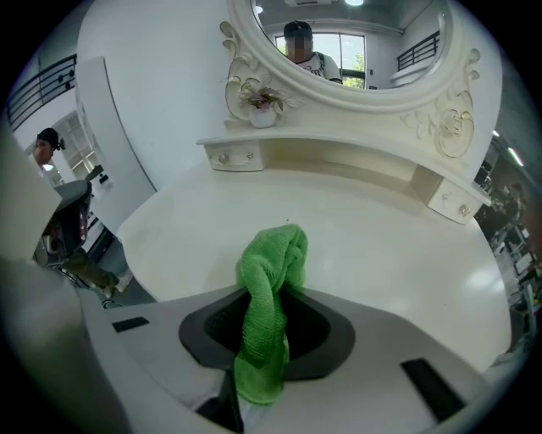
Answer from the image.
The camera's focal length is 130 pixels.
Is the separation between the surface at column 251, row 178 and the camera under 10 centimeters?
no
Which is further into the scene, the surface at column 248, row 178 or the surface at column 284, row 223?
the surface at column 248, row 178
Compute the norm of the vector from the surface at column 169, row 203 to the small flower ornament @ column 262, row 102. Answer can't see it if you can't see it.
about 29.8 centimeters
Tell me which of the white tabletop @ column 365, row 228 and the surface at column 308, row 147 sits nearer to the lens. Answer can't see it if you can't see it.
the white tabletop @ column 365, row 228
